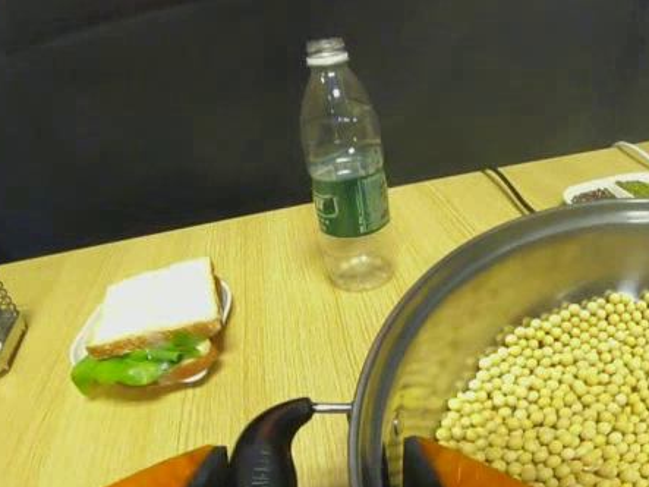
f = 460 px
(1) Does the bottle stretch wider than 8 cm? Answer yes or no.
Solution: no
(2) When you look at this photo, can you tell me which of the two, the pot or the sandwich plate at [197, 377], is positioned farther away from the camera that took it? Reply in plain English.
Solution: Looking at the pot and the sandwich plate at [197, 377], the one further back is the sandwich plate.
(3) What's the range from the camera to the bottle? Round it. Reply in plain English.
Solution: The camera is separated from the bottle by 32 cm.
(4) I'm wondering how far the pot at [535, 270] is from the bottle at [340, 128]. Round it. Reply in plain English.
Solution: As the crow flies, the bottle at [340, 128] to the pot at [535, 270] is 17 cm.
